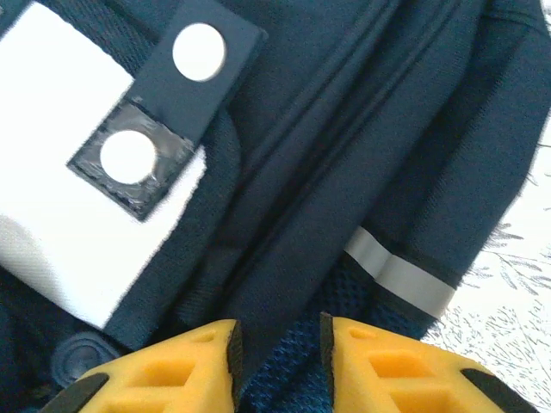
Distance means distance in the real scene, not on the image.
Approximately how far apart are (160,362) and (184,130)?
0.178 feet

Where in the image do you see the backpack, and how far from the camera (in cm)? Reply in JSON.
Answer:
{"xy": [344, 129], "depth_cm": 10.8}

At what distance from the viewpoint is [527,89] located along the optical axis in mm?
114

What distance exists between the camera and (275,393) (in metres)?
0.114

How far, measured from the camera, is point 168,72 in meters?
0.087

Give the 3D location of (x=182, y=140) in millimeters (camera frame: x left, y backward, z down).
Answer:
(24, -85, -17)

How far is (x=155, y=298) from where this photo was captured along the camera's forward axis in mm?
86

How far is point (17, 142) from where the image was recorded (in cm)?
8.6

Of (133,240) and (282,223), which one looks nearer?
(133,240)

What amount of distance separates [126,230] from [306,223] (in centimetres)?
5.2

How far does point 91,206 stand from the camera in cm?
8.4

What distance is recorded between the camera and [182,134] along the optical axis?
8.5 cm

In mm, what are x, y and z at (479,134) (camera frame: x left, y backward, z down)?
(-68, -112, -24)

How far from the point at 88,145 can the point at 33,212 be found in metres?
0.022

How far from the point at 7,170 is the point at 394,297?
120mm

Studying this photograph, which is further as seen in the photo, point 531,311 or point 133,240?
point 531,311

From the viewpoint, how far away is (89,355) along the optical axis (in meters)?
0.084

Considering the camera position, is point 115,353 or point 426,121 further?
point 426,121
